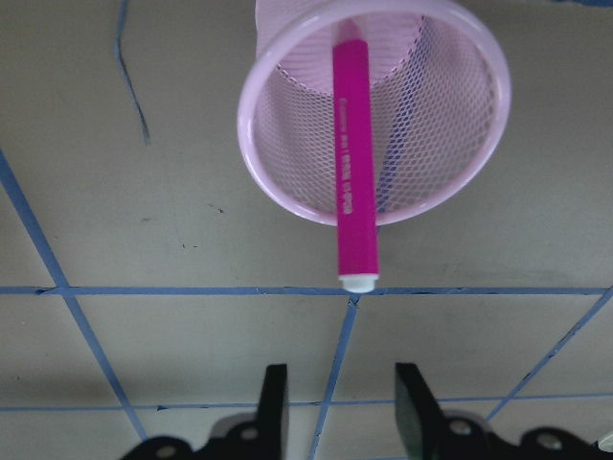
**How far is pixel <526, 83> from where the picture was taken?
[A] 25 centimetres [B] 44 centimetres**
A

**How far away does pixel <382, 321> sit from the point where this was shot?
[A] 43 centimetres [B] 86 centimetres [C] 173 centimetres [D] 21 centimetres**
A

**Pixel <203, 344> and pixel <489, 422>: how much farther off is the second one?
[A] 21 centimetres [B] 43 centimetres**
A

**does pixel <100, 430> sit closer to the lens than pixel <133, 273> does
[A] No [B] Yes**
A

**Let me check the distance from pixel <382, 321> to pixel <489, 422>.
[A] 35 centimetres [B] 82 centimetres [C] 23 centimetres [D] 54 centimetres**
A

**What's the range from the camera to pixel <60, 89>?
[A] 11 centimetres [B] 5 centimetres [C] 24 centimetres**
C

